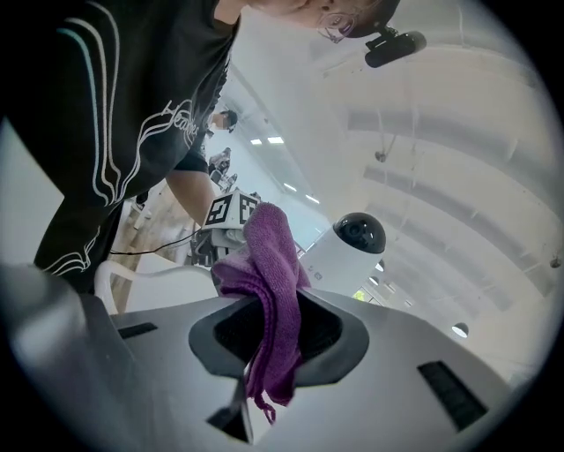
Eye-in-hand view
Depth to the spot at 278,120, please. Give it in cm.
Its depth is about 205.2 centimeters.
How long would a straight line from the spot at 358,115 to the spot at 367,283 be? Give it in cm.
Somewhere around 750.3 centimeters.
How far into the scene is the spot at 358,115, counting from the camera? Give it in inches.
Roughly 80.9 inches from the viewpoint.
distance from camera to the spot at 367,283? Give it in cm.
The spot at 367,283 sits about 611.4 centimeters away.
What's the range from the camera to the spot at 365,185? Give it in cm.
The depth is 375.5 centimeters.
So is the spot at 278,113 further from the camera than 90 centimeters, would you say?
Yep.
